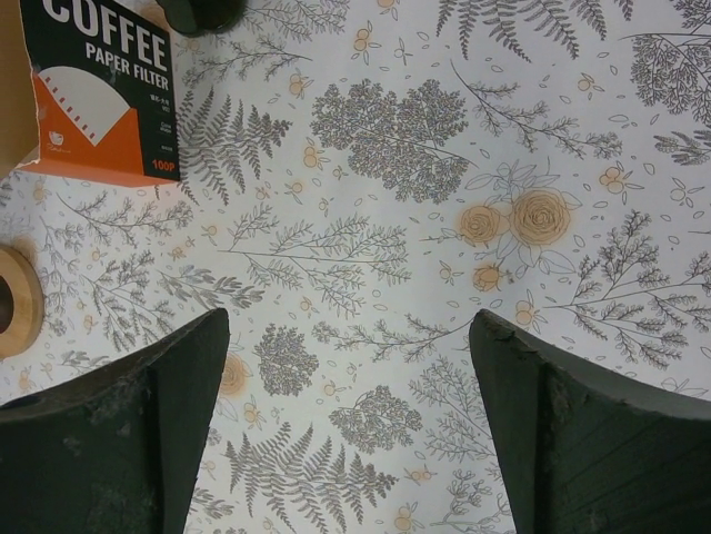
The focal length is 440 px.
What's the remaining forward stroke to the orange box at (87, 99)? Roughly is fine.
20 cm.
What lateral offset separates the orange box at (87, 99) from the gripper's fingertips? Roughly is fine.
Left: 18 cm.
